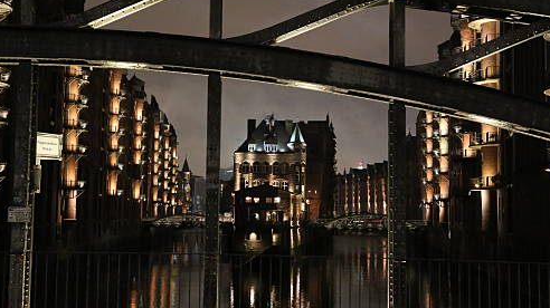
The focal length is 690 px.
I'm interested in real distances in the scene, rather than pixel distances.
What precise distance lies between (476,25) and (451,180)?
943 inches

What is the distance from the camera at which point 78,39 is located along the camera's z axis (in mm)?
9851

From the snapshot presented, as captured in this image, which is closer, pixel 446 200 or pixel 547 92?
pixel 547 92

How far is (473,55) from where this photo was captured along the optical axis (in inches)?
401

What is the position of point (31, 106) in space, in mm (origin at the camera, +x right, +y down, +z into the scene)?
(-3534, -691, 10109)

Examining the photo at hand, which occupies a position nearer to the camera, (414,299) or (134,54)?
(134,54)

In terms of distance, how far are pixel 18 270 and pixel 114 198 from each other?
211ft

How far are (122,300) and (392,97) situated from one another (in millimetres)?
26119

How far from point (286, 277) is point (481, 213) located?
16.1 metres

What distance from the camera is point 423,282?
40.7m

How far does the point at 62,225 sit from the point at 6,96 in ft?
46.2

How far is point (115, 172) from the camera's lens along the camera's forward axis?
72.2 m

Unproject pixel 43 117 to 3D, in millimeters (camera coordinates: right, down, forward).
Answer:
(-15691, -2461, 47053)

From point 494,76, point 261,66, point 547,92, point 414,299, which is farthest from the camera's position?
point 494,76

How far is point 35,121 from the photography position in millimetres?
10433

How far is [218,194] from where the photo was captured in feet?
33.0

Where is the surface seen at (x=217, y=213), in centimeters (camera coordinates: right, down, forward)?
(-86, 89, 1036)

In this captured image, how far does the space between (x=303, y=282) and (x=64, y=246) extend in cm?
1740

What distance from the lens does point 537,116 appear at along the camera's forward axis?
9764 millimetres

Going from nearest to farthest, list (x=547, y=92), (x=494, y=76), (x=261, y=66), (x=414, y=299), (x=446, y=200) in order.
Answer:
(x=261, y=66)
(x=547, y=92)
(x=414, y=299)
(x=494, y=76)
(x=446, y=200)

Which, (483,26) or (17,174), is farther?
(483,26)

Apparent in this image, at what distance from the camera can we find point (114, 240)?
65.4m

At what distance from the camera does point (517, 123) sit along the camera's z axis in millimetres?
9815
